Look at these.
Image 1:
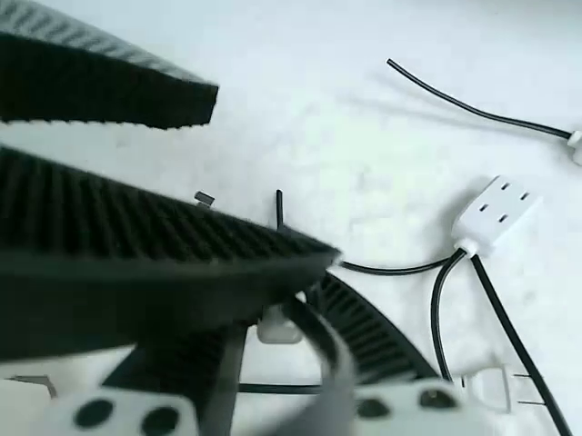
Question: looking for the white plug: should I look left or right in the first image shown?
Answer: Right

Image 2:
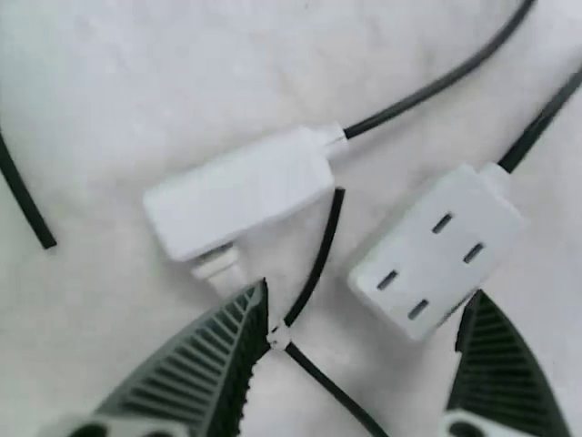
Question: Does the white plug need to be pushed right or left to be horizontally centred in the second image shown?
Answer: Left

